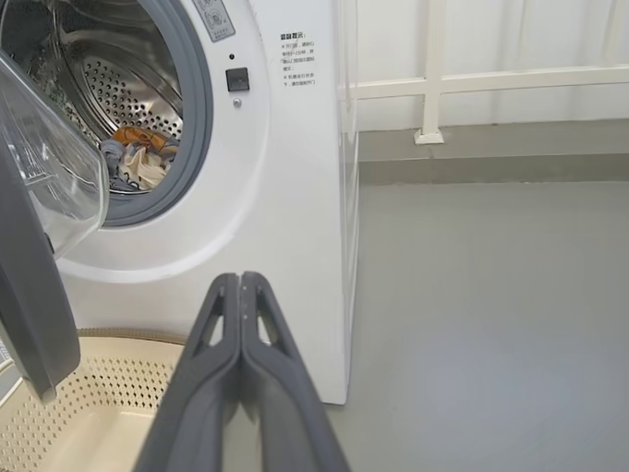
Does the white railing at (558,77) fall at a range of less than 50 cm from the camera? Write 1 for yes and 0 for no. 0
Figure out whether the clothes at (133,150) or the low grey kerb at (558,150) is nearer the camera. the clothes
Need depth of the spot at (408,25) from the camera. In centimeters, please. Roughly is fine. 112 cm
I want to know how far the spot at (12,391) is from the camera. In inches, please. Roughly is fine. 20 in
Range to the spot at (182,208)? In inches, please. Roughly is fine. 20 in
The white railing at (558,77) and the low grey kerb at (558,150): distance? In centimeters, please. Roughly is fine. 17 cm
